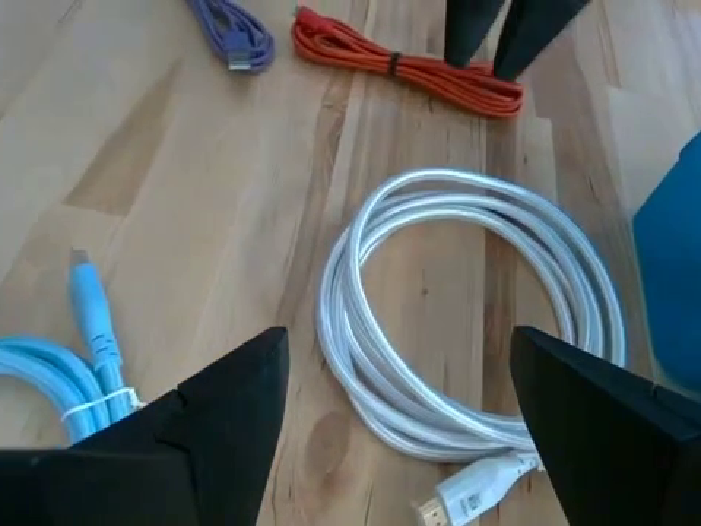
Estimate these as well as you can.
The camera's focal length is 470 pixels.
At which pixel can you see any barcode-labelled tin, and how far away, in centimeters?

barcode-labelled tin not found

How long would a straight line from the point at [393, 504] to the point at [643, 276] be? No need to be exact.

18 cm

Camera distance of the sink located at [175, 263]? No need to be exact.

sink not found

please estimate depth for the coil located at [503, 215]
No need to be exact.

26 cm

